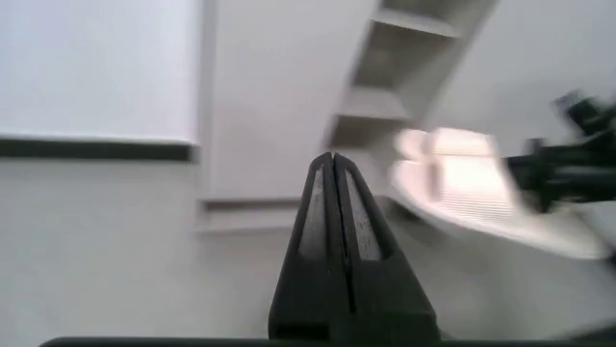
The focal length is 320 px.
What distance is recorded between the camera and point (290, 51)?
1.681ft

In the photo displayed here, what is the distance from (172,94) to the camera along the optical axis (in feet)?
2.618

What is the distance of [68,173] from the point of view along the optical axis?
31.50 inches

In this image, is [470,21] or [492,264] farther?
[492,264]

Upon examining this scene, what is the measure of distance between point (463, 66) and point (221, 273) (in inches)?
27.78

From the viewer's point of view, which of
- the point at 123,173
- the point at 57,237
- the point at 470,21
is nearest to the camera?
the point at 470,21

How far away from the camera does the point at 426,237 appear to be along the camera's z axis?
39.26 inches

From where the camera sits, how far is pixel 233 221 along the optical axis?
83.7cm

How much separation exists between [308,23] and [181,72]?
413 millimetres

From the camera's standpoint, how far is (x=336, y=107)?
0.629 meters

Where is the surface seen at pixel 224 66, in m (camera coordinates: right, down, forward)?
(-0.129, -0.176, 0.496)

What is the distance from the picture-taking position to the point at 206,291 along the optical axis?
2.360ft

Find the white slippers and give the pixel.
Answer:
(473, 178)

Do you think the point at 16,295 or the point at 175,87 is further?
the point at 175,87

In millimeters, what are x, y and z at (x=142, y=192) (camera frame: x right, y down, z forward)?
(-431, 39, 828)

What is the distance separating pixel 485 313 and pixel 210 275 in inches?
30.41

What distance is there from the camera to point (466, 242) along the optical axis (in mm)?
1022

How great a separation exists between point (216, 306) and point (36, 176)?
1.808 ft
